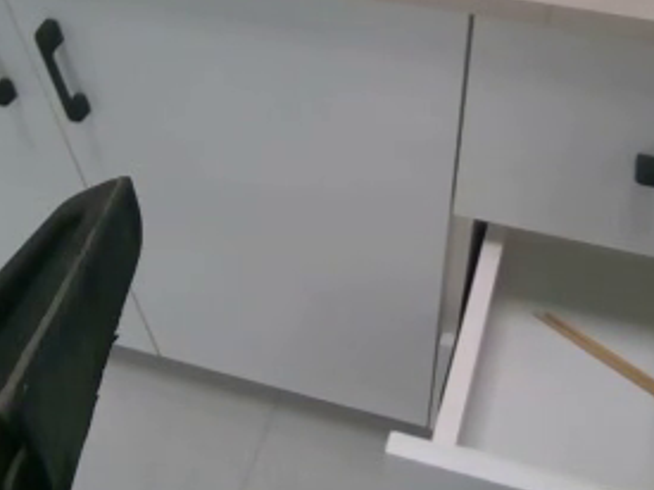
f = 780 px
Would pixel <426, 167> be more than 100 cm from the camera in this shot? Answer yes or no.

no

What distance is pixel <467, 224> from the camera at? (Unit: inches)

27.1 in

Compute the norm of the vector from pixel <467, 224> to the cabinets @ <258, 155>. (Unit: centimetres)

19.2 cm

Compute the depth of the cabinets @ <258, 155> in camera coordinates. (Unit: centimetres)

69.3 cm

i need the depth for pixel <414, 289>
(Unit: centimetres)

77.7 cm

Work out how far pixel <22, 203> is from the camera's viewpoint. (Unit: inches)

34.1 in

